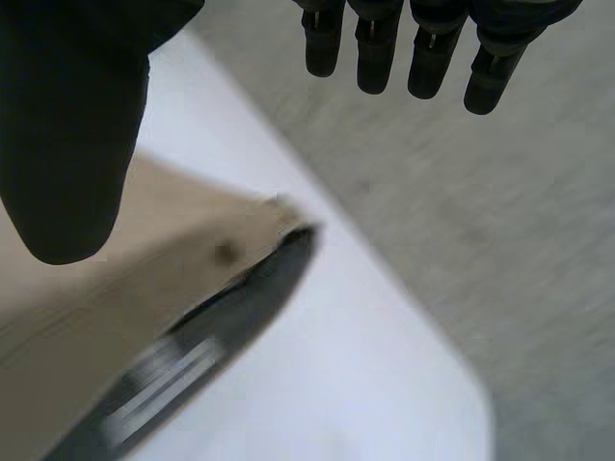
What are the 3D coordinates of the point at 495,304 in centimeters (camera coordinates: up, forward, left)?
(-12.7, 65.5, -32.5)

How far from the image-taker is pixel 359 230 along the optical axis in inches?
28.45

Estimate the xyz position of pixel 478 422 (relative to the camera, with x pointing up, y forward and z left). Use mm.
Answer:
(-314, 620, -280)

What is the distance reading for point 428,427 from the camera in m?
0.508

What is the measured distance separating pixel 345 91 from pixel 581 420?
0.692 meters

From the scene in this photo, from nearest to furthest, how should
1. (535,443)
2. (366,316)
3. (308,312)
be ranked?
(308,312)
(366,316)
(535,443)

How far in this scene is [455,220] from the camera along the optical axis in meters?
0.647

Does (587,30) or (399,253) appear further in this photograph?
(399,253)

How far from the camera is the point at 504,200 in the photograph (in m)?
0.608

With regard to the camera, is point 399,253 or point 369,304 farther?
point 399,253

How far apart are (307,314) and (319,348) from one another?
0.043m

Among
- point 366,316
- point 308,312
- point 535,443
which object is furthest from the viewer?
point 535,443

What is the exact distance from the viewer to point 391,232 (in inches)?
27.48

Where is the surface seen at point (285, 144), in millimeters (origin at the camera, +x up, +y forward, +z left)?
(169, 743, 42)

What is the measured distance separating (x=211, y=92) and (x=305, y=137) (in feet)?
0.612

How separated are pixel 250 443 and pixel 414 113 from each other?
0.534 metres

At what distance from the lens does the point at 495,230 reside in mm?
625

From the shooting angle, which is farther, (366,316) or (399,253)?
(399,253)

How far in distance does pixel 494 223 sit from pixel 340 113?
1.054 feet

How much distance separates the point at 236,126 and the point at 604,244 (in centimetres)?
60.5

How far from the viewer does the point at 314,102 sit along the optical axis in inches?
27.36

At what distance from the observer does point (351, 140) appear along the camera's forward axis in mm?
683

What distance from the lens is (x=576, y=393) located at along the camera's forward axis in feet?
2.089
